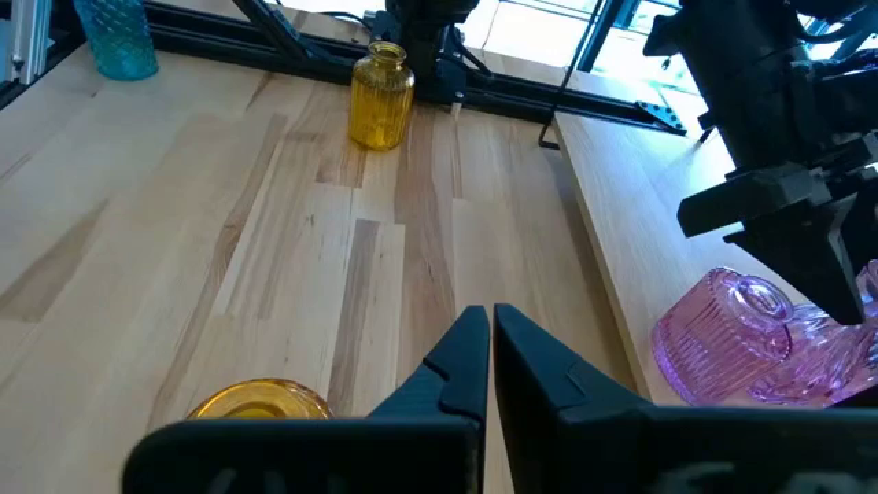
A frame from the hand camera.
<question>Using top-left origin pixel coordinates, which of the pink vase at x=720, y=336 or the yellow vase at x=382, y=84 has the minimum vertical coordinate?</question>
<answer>the yellow vase</answer>
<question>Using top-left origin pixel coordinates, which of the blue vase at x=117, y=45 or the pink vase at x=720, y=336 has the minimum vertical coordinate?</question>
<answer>the blue vase</answer>
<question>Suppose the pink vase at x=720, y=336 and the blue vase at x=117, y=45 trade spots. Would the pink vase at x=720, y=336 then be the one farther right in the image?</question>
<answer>no</answer>
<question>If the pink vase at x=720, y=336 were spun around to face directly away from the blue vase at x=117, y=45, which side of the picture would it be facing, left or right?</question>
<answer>right</answer>
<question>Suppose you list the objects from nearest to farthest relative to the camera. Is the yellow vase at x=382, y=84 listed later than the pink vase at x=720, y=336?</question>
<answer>yes</answer>
